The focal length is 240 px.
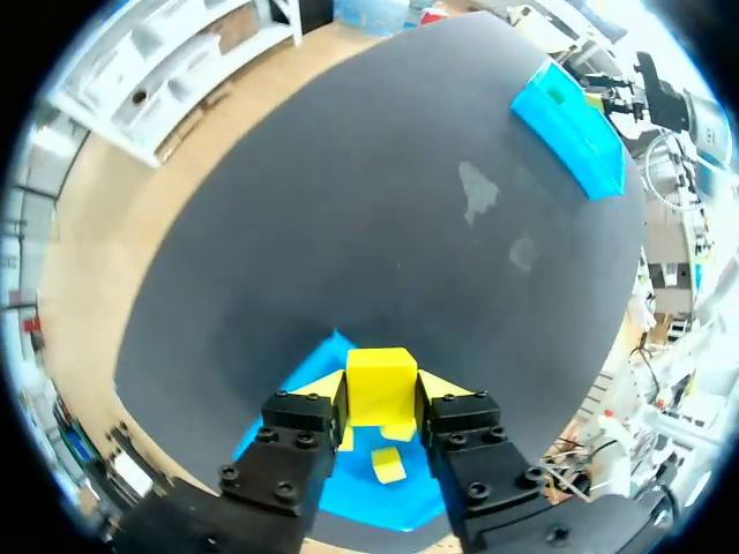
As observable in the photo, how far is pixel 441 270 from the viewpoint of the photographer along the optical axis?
249 mm

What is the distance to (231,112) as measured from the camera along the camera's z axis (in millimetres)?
843

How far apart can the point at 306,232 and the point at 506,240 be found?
22.6cm

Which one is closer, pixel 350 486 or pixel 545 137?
pixel 350 486

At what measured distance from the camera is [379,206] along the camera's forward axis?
23.9cm

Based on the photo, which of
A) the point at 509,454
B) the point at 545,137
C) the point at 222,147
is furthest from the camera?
the point at 222,147

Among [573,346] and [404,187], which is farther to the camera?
[573,346]

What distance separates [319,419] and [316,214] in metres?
0.20

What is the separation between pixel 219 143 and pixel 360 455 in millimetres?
1304

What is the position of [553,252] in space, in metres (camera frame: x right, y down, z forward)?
(0.241, -0.041, 0.275)

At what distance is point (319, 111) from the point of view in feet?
0.75

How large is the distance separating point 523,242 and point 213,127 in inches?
54.71

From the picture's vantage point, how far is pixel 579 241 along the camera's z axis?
0.936 ft

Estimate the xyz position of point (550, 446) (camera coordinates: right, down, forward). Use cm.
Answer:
(31.4, 30.5, 28.9)

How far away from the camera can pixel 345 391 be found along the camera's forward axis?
4.50 inches

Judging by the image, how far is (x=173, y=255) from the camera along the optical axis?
0.669ft

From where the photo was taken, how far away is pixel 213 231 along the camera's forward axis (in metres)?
0.21
